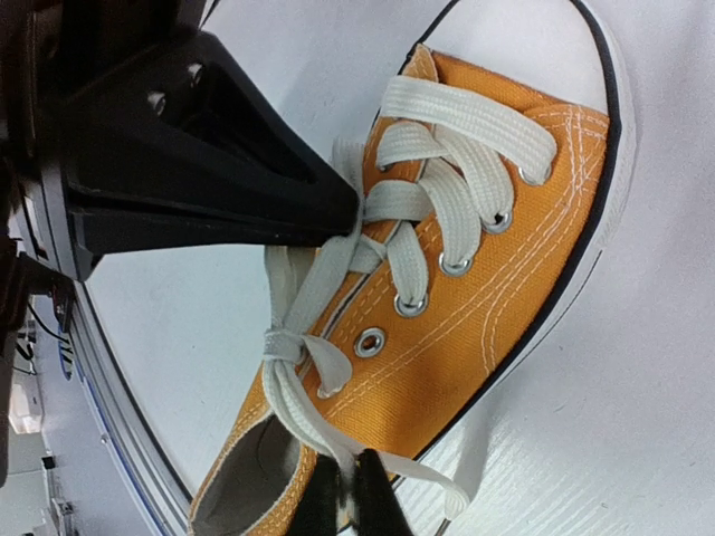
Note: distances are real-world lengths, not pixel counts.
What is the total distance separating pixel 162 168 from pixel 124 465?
0.358 metres

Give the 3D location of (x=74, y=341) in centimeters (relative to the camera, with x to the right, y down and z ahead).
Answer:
(-35.8, 9.5, 40.8)

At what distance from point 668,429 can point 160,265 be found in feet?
1.069

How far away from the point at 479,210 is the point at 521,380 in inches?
2.80

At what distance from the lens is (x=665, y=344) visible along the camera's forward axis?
9.7 centimetres

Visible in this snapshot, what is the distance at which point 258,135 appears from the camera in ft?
0.364

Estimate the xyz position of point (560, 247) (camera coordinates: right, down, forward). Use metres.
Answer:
(0.057, -0.006, 0.094)

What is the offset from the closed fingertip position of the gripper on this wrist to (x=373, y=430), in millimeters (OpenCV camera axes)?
(5, -3, 14)

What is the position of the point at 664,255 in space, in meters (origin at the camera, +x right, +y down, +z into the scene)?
(0.105, -0.004, 0.099)

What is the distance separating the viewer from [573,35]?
82 mm

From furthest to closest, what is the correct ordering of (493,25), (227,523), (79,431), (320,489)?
(79,431) → (227,523) → (493,25) → (320,489)

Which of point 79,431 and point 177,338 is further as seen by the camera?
point 79,431

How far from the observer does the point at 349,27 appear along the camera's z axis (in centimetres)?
18.1

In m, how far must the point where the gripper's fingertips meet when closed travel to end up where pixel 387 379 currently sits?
0.024

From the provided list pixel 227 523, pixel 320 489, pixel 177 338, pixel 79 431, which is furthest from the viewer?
pixel 79 431

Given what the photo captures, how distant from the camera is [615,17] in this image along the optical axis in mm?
104

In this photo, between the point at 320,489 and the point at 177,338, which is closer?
the point at 320,489

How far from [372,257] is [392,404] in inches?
1.70

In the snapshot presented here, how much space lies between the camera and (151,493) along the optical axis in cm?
27.4

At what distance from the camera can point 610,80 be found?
0.082 meters

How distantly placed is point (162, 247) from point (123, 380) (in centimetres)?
30.9

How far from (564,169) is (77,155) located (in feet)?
0.392

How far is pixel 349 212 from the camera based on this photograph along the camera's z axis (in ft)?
0.357

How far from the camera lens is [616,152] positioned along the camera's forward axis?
8.6cm

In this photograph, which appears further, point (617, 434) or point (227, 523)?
point (227, 523)

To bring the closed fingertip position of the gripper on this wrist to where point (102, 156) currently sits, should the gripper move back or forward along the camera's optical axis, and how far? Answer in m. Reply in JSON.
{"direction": "back", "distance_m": 0.021}

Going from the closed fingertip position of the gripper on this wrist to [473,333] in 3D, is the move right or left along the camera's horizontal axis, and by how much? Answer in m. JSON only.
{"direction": "right", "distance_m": 0.032}
